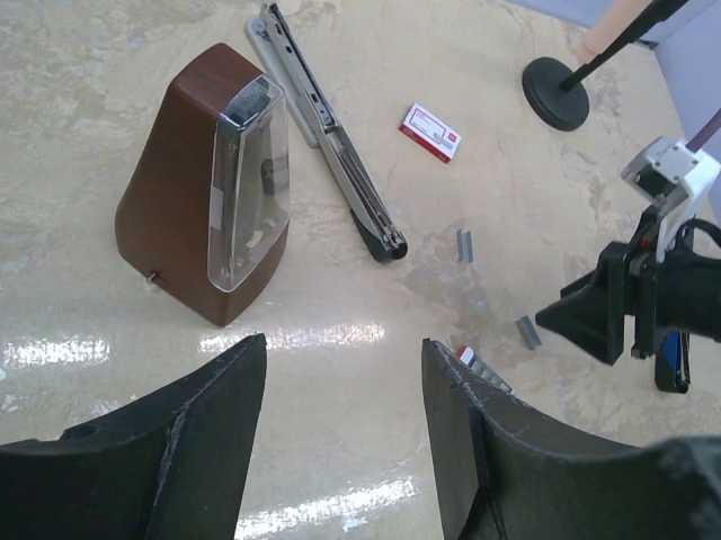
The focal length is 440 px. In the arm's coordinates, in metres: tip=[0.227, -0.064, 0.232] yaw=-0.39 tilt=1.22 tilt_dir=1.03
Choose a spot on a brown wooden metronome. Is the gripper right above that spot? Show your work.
Brown wooden metronome: pixel (204, 214)
Where the gripper would land: (243, 396)
Gap right in the image ≈ -0.048 m
Gap up in the image ≈ 0.081 m
Image right, in the arm's axes = (cos(yaw), sin(yaw)) = (cos(-0.39), sin(-0.39)) = (0.925, -0.380)
Image up, in the arm's axes = (-sin(yaw), cos(yaw)) = (0.380, 0.925)
Move = gap right × image right + gap up × image up = -0.048 × (0.925, -0.380) + 0.081 × (0.380, 0.925) = (-0.014, 0.093) m
New position = tip + move = (0.227, -0.064) + (-0.014, 0.093) = (0.213, 0.029) m
Distance to move = √((-0.014)² + 0.093²) = 0.094 m
Lined up (within 0.02 m)? 0.094 ≥ 0.02, so no
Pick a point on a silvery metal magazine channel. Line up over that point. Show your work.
Silvery metal magazine channel: pixel (266, 30)
Where the gripper would land: (243, 396)
Gap right in the image ≈ -0.015 m (measured parallel to the ground, though from here the point appears right of the landing spot)
Gap up in the image ≈ 0.347 m
Image right, in the arm's axes = (cos(yaw), sin(yaw)) = (cos(-0.39), sin(-0.39)) = (0.925, -0.380)
Image up, in the arm's axes = (-sin(yaw), cos(yaw)) = (0.380, 0.925)
Move = gap right × image right + gap up × image up = -0.015 × (0.925, -0.380) + 0.347 × (0.380, 0.925) = (0.118, 0.327) m
New position = tip + move = (0.227, -0.064) + (0.118, 0.327) = (0.345, 0.263) m
Distance to move = √(0.118² + 0.327²) = 0.348 m
Already lined up (within 0.02 m)? 0.348 ≥ 0.02, so no
